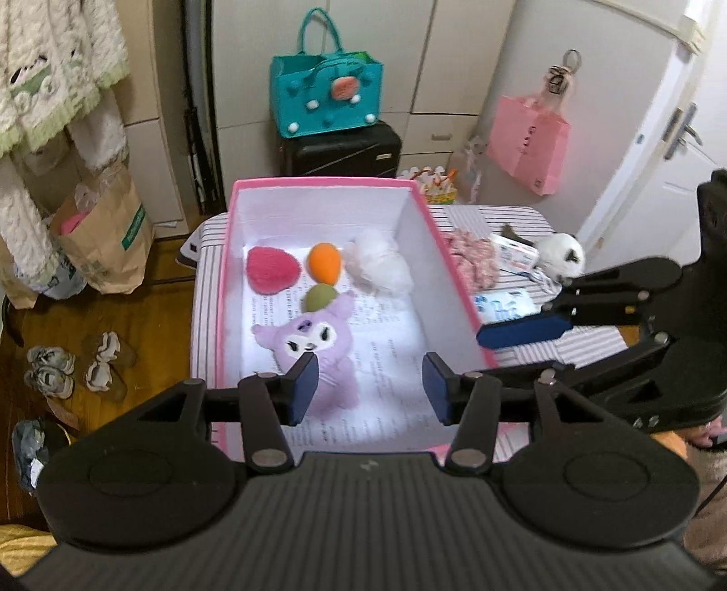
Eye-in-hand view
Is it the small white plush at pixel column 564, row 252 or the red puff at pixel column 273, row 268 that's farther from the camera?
the small white plush

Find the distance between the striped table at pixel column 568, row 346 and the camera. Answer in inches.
15.8 inches

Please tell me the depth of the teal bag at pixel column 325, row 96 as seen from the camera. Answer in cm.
79.2 centimetres

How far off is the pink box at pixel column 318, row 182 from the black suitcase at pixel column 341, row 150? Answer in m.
0.593 metres

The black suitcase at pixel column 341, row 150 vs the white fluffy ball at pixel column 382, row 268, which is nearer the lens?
the white fluffy ball

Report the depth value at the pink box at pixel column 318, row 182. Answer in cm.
35.9 centimetres

